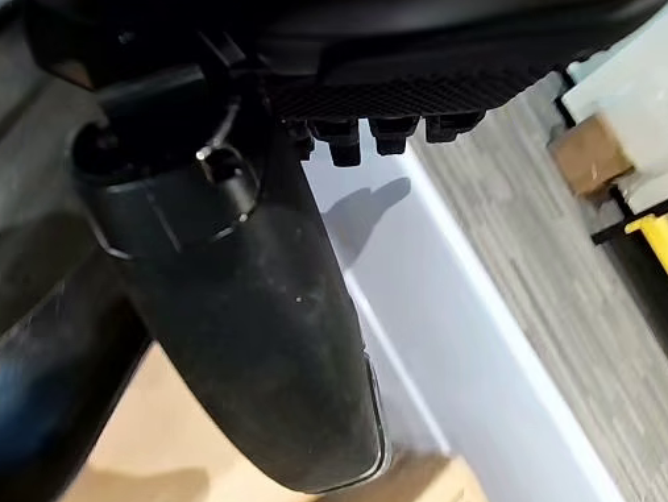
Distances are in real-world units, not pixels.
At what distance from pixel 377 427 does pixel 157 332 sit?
0.059m

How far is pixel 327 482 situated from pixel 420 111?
0.092 meters

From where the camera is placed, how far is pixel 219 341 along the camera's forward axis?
0.241 ft

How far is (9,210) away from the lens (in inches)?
5.46

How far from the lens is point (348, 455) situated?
0.096 metres

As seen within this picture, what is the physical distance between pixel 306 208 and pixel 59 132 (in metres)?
0.167

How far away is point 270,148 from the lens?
65mm

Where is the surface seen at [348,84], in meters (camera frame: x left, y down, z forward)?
(-0.002, -0.027, 0.066)

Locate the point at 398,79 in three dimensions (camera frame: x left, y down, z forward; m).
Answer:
(-0.010, -0.027, 0.064)

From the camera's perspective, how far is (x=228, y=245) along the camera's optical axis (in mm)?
65

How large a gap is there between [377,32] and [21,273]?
13.4 centimetres

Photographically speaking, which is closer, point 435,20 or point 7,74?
point 435,20

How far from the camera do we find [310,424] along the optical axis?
0.088m

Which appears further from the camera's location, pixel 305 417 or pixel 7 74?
pixel 7 74

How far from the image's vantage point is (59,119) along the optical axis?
0.186 metres

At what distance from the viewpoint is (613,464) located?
916 mm

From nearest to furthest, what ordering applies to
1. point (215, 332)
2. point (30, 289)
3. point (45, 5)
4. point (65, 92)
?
1. point (45, 5)
2. point (215, 332)
3. point (30, 289)
4. point (65, 92)

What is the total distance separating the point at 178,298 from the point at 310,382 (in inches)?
1.24

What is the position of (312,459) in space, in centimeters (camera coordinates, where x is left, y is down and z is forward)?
(0.5, 5.0, 9.5)

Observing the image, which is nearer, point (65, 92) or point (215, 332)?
point (215, 332)

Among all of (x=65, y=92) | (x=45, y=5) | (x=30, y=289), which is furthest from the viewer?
(x=65, y=92)

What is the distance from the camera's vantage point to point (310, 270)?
0.074m
